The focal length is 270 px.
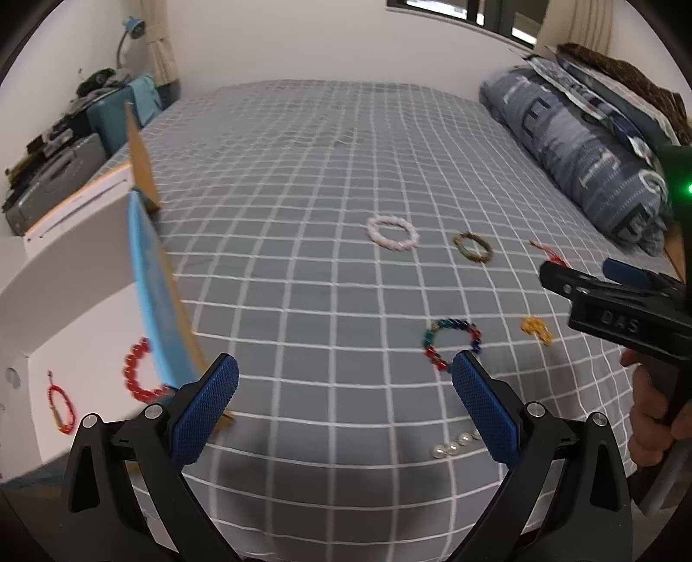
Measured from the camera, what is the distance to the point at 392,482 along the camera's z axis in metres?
0.165

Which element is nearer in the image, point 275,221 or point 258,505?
point 258,505

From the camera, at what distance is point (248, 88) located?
0.833 metres

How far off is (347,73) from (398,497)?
4.191 feet

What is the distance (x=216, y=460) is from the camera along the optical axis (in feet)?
0.555

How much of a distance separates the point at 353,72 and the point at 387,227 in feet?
3.140

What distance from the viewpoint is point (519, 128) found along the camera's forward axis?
672 mm

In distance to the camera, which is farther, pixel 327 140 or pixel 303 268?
pixel 327 140

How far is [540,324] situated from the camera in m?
0.268

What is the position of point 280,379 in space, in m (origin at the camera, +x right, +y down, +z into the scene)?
(-0.057, 0.086, 0.224)

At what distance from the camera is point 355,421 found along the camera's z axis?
0.664 ft

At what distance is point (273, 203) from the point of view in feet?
1.288

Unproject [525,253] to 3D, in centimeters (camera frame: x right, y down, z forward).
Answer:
(28.8, -4.8, 35.0)

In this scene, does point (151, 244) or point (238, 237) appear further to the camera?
point (238, 237)

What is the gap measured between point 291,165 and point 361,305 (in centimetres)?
35.4

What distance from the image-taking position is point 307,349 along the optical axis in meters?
0.244

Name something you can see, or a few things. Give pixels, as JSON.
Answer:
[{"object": "red bead bracelet", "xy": [139, 372]}, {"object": "open white box", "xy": [65, 303]}, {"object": "multicolour bead bracelet", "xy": [452, 344]}, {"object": "red cord bracelet", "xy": [61, 407]}, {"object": "clear bead strand", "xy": [454, 445]}]

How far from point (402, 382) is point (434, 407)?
0.039 meters
